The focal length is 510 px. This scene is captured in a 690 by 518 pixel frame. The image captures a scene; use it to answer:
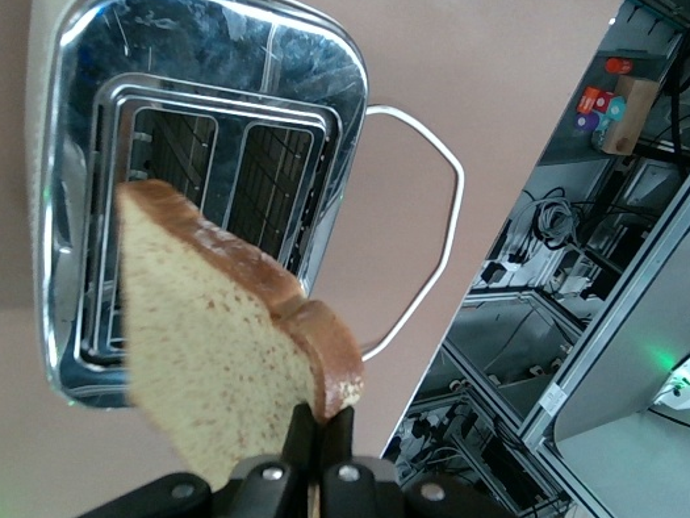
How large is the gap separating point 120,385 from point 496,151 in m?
0.49

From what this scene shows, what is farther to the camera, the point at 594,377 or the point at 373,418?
the point at 594,377

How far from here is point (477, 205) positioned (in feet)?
2.13

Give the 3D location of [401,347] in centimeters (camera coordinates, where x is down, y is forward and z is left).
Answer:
(13.0, 74.8, -8.3)

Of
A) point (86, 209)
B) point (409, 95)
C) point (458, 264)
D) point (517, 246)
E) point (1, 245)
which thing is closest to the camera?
point (86, 209)

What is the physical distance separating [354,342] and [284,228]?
0.15m

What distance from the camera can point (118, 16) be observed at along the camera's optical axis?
0.20m

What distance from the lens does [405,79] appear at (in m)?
0.49

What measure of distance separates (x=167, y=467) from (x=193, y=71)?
571mm

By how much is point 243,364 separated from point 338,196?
0.502ft

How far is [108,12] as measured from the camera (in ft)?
0.64

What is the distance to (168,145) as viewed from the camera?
265 mm

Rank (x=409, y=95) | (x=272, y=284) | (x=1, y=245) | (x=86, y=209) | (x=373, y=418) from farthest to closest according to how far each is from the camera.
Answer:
(x=373, y=418) → (x=409, y=95) → (x=1, y=245) → (x=86, y=209) → (x=272, y=284)

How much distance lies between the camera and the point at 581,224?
200.9 cm

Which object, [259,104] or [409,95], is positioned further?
[409,95]

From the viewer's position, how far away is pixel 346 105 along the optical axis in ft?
0.89

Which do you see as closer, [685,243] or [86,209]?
[86,209]

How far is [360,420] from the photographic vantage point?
807 mm

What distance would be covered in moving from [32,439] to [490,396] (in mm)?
1336

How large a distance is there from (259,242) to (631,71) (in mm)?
1772

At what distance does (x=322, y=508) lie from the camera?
4.18 inches

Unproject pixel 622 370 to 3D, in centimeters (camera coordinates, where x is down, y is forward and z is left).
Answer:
(29.8, 134.0, -74.4)

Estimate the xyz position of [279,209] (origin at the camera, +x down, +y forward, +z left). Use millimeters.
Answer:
(-29, 298, 38)
